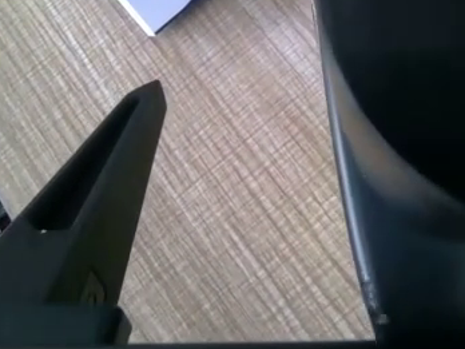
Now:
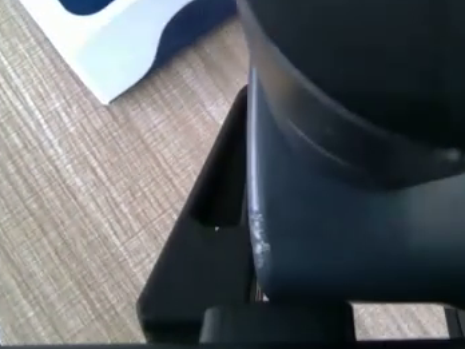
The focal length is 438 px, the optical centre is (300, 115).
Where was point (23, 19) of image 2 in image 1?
out of view
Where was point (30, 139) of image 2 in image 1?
[74, 81]
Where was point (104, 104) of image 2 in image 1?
[151, 37]
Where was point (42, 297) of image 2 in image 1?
hidden
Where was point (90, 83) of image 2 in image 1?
[129, 7]
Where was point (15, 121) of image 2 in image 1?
[58, 61]
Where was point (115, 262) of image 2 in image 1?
[172, 216]
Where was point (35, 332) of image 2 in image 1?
hidden
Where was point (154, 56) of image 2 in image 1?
out of view
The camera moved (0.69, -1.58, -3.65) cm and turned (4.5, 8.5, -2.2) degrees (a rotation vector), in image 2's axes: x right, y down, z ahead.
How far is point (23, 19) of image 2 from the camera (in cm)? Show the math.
In image 1: out of view, so can't triangulate
Depth ~ 22.0 cm
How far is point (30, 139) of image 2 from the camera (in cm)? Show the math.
In image 1: (74, 81)
Lens distortion: small
With the camera's turn undone = (74, 81) rotated by (-4.5, -8.5, 2.2) degrees = (-14, 103)
Disparity in x = -14 - 30 = -44 px
Pixels from centre = -14 - 300 = -314 px
Depth = (focal length * move right - pixels from centre * move ahead) / disparity = (438 * 0.69 - (-314) * (-3.65)) / (-44) = (302.22 - 1146.1) / (-44) = -843.88 / (-44) = 19.2 cm
